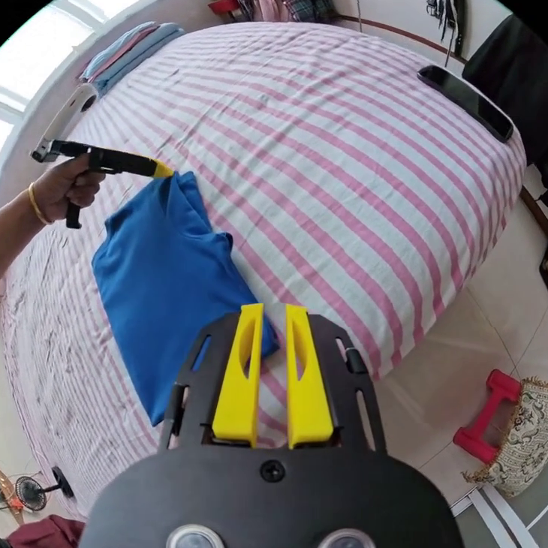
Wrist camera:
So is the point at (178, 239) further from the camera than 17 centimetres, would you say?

yes

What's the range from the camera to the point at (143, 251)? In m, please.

Roughly 0.369 metres from the viewpoint.

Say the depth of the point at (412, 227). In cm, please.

25.9 centimetres.

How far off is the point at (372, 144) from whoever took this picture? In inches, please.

11.8 inches from the camera.

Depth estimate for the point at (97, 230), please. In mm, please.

Maybe 496 millimetres.

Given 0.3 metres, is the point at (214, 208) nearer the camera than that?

no

